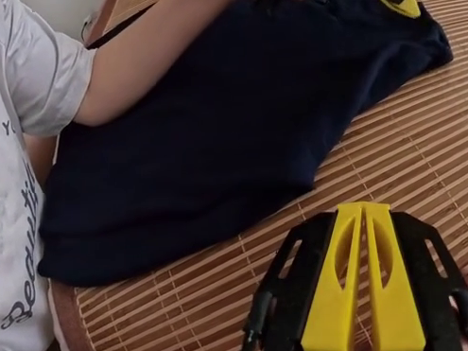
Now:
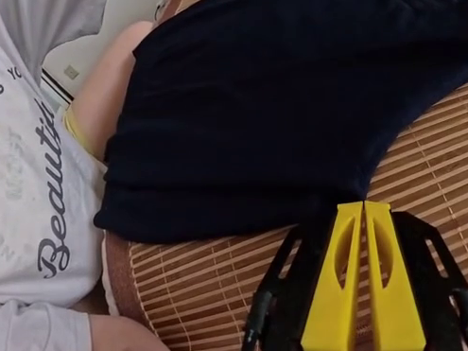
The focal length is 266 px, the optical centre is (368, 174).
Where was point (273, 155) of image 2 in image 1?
[208, 188]
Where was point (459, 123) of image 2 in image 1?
[391, 141]
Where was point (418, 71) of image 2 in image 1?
[349, 91]
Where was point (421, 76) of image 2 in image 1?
[352, 96]
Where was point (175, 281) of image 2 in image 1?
[126, 328]
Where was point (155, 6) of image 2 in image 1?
[82, 23]
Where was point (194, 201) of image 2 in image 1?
[132, 243]
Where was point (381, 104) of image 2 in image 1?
[313, 127]
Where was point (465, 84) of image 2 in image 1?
[396, 102]
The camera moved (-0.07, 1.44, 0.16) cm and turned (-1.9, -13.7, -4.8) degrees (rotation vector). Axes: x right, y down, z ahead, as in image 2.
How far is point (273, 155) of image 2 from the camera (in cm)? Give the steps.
Match in image 1: (208, 188)
Lens distortion: too large to triangulate
Depth by eye ≈ 27.7 cm
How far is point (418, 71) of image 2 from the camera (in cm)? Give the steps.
Match in image 1: (349, 91)
Lens distortion: too large to triangulate
Depth by eye ≈ 30.8 cm
